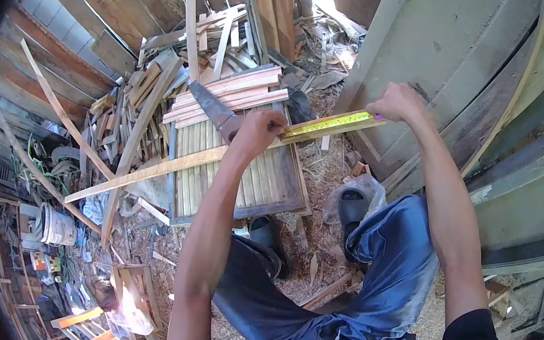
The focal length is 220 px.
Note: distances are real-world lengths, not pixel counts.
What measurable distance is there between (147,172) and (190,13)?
549 millimetres

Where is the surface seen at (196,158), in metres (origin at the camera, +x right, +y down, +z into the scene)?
(-0.188, -0.028, 0.514)

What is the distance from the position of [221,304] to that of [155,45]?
1189 millimetres

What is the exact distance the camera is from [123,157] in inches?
34.87

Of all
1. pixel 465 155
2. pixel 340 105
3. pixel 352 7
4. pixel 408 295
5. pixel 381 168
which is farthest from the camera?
pixel 352 7

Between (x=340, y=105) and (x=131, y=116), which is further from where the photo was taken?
(x=131, y=116)

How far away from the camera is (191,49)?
67.2 cm

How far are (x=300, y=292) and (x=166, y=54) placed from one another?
128.3 centimetres

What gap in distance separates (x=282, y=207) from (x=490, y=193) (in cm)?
51.8

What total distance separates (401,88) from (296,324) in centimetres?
50.3

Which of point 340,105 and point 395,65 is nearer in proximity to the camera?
point 395,65

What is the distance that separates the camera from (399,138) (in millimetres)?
558

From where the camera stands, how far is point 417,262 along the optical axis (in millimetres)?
262

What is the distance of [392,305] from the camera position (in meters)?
0.282

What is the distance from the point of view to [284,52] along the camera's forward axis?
90.2cm

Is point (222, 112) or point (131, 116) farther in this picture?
point (131, 116)

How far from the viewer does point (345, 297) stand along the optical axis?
47.1 centimetres

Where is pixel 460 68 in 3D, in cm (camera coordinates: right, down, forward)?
(40.0, -22.2, 29.1)

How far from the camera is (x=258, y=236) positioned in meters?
0.743

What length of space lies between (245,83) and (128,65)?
0.993 metres

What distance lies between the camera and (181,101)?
0.591 metres

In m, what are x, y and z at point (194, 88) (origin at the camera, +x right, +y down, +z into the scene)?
(-0.237, -0.240, 0.584)

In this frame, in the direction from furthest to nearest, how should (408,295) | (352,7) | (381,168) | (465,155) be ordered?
(352,7) > (381,168) > (465,155) > (408,295)
